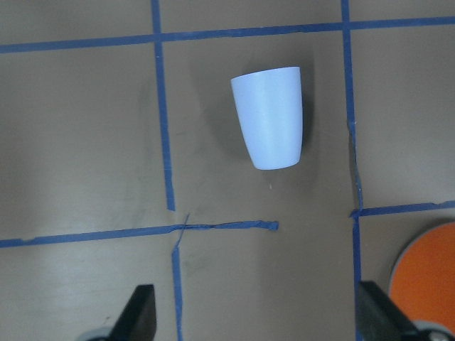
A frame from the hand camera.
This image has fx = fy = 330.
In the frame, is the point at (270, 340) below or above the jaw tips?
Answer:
below
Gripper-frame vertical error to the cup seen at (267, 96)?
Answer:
0.120m up
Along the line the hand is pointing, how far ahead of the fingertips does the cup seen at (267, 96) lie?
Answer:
about 0.202m
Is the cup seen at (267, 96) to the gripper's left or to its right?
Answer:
right
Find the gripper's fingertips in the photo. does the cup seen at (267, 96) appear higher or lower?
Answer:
higher
